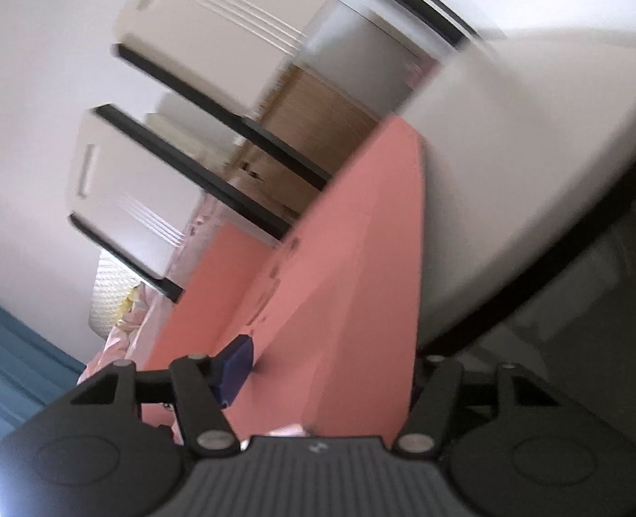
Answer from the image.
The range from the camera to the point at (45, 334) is 2.5m.
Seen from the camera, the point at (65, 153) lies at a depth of 1.4m.
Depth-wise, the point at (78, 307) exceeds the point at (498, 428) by 2.1m.
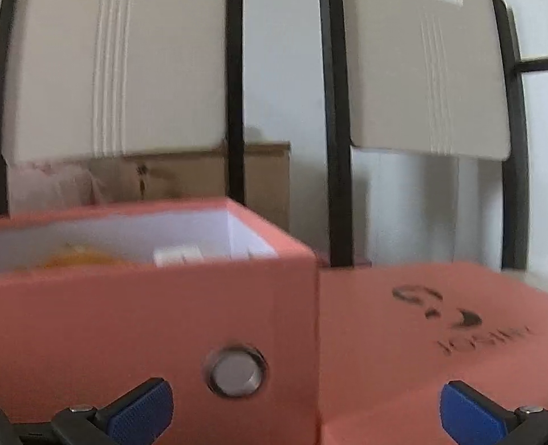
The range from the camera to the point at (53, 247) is 0.5m.
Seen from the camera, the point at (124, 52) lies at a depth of 0.5m.
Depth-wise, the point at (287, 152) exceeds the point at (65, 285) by 0.9m.
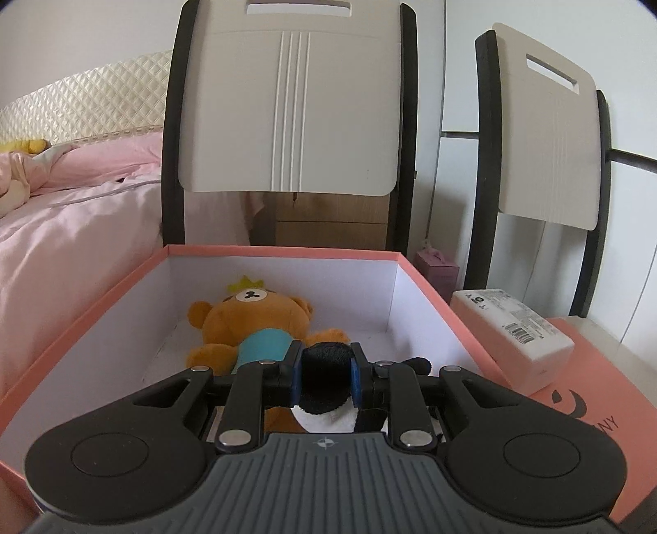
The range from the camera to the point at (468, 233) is 1.0m.
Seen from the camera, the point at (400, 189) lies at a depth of 0.4m.
